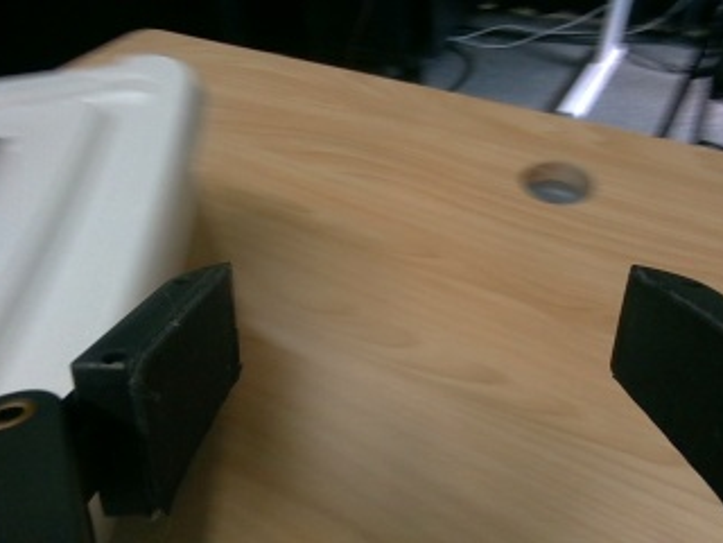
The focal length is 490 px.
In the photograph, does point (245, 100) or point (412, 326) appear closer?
point (412, 326)

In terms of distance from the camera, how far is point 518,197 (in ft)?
1.101

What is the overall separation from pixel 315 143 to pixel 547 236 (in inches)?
7.94

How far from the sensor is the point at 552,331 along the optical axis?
0.261 m

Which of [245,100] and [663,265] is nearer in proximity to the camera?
[663,265]

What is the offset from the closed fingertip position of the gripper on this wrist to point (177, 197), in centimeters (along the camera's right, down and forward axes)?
(-8.2, -3.4, 7.7)

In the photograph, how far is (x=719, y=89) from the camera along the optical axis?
0.748m

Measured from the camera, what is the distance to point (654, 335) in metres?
0.085

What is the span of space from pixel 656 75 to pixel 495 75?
519mm

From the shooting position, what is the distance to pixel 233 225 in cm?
34.7

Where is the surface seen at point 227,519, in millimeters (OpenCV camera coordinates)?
(-58, 108, 215)

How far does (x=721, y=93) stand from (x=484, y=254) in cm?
71.5

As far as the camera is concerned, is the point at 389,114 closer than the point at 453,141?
No

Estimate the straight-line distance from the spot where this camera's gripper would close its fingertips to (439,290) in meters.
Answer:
0.179

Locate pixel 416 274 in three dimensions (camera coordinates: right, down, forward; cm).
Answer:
(3.4, 0.2, 29.8)

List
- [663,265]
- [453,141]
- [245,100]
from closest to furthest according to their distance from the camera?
1. [663,265]
2. [453,141]
3. [245,100]

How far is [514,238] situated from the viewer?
310 millimetres

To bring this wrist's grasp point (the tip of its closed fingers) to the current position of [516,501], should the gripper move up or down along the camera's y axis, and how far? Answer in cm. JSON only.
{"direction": "down", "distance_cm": 9.1}

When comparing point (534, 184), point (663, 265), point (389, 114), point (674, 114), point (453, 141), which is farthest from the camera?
point (674, 114)

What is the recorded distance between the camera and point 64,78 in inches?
9.55

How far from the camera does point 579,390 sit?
0.777 ft

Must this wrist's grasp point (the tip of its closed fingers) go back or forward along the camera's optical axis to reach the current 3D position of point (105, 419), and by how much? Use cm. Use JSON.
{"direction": "back", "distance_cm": 4.7}

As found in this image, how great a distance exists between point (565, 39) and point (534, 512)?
2010 mm

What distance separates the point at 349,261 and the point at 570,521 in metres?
0.183

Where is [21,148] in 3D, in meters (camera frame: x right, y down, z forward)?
(-0.145, -0.053, 0.212)

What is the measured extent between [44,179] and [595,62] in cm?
180.3

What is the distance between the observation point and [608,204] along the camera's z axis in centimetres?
32.2
